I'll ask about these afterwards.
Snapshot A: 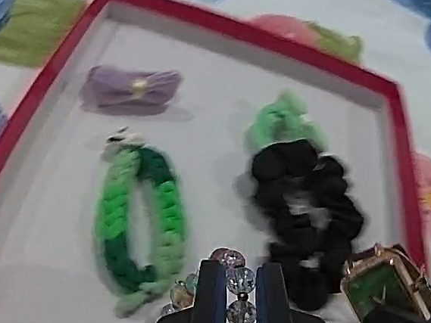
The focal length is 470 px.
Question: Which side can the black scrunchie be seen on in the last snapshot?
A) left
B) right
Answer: B

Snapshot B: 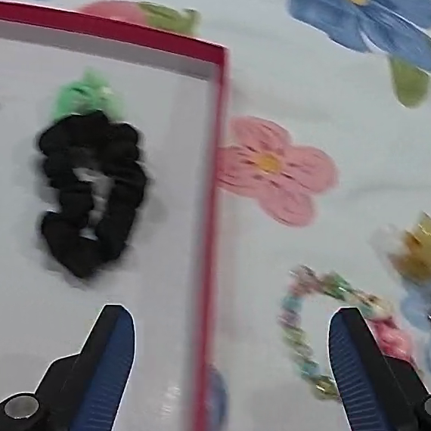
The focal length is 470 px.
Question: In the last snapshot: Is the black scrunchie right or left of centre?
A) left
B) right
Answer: A

